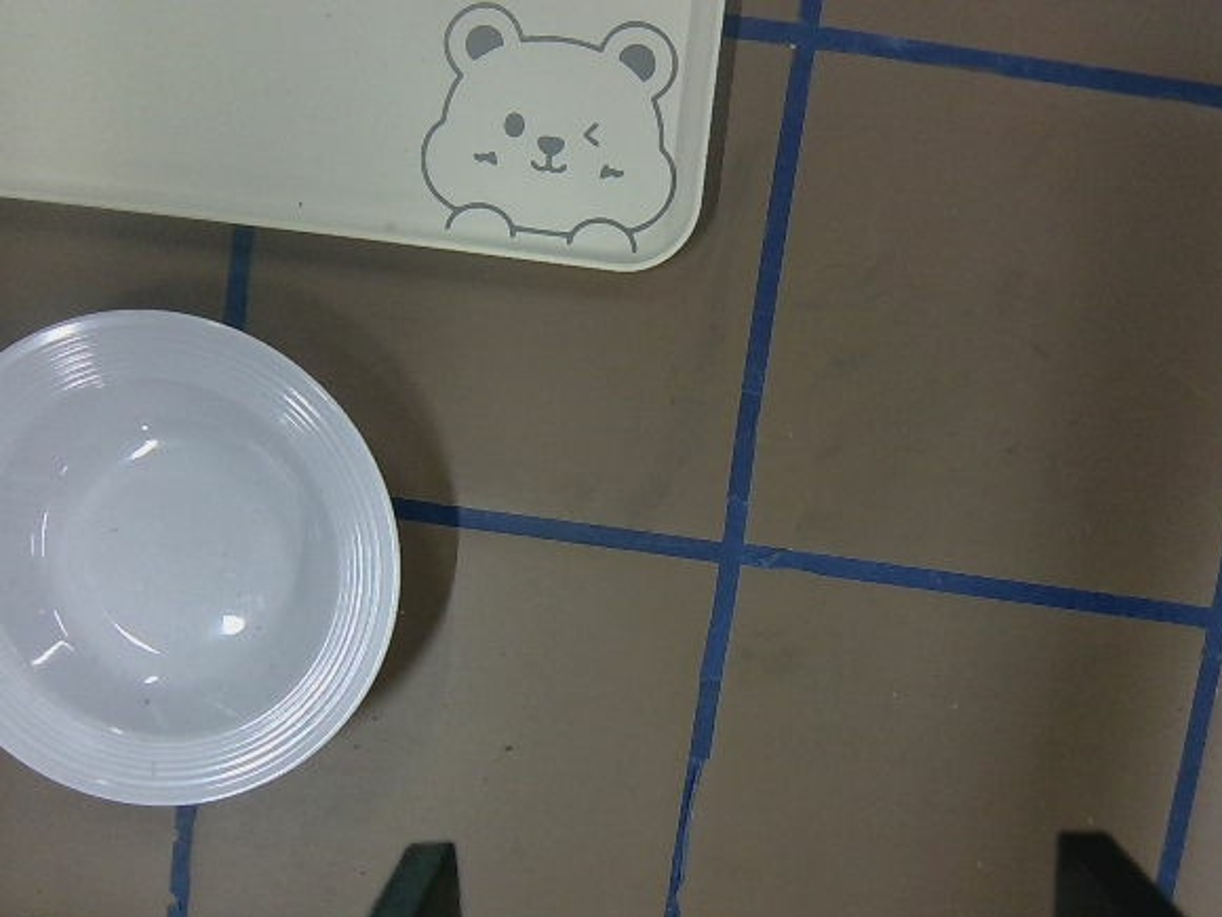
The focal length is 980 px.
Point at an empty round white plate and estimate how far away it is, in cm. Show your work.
Pixel: (180, 553)
Edge pixels: (200, 319), (200, 802)
Span in the image = 802 - 319 = 483 px
Physical span ≈ 21.9 cm
Distance = focal length × physical span / span in the image = 980 × 21.9 / 483 = 44.4 cm
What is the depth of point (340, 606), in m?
0.45
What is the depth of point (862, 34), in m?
0.44
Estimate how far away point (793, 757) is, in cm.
47.7
